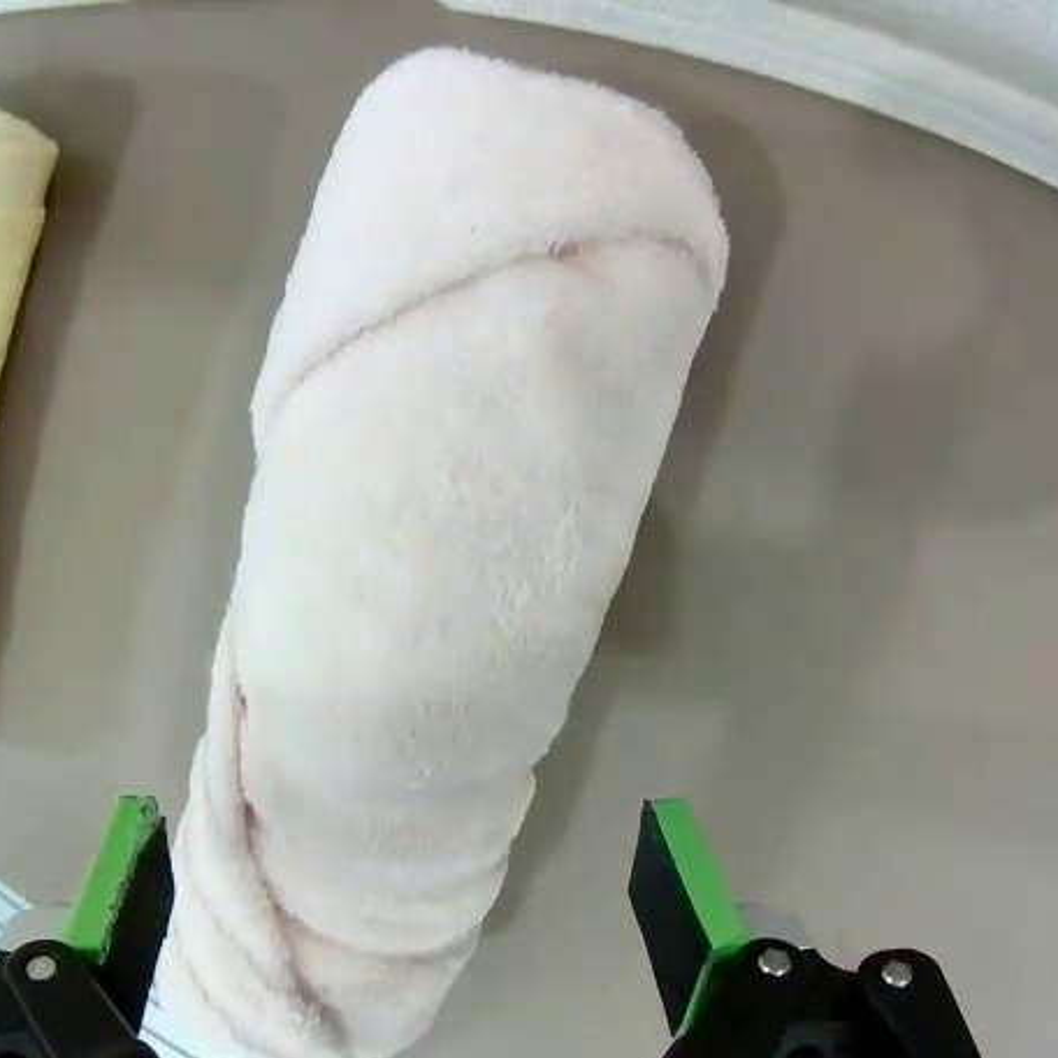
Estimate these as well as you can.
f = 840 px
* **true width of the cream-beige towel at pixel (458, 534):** 6.8 cm
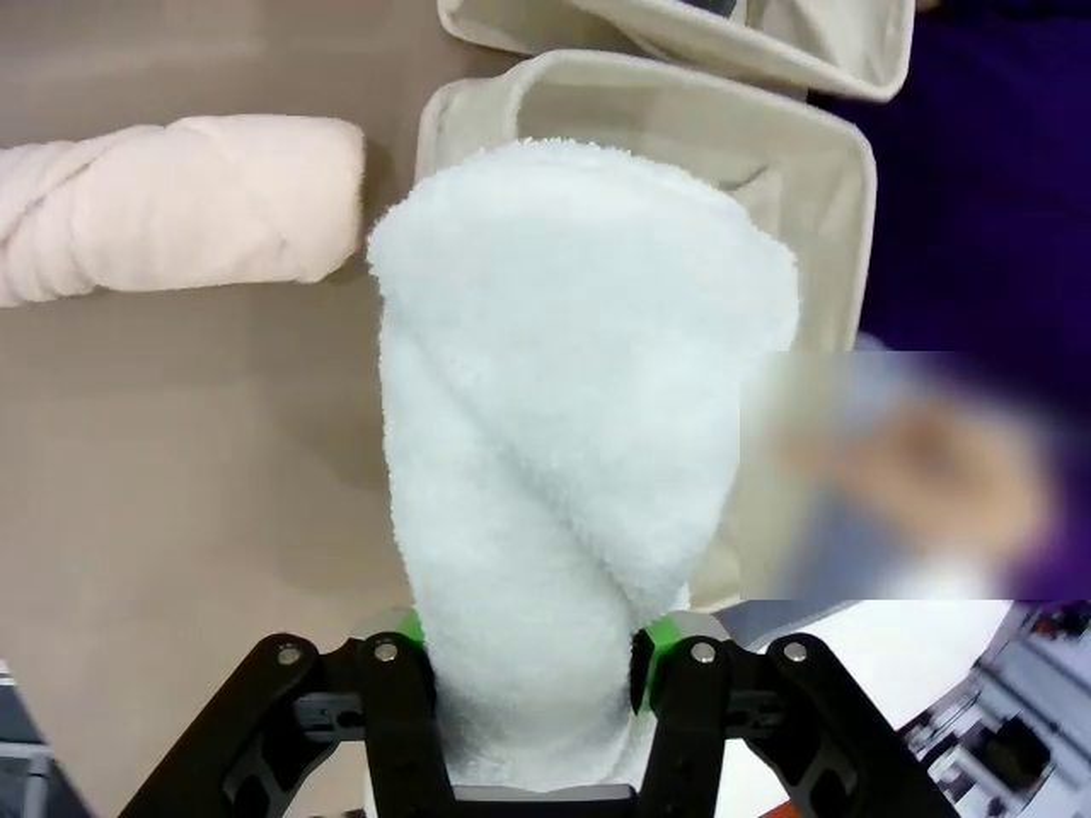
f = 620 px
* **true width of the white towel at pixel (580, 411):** 6.0 cm
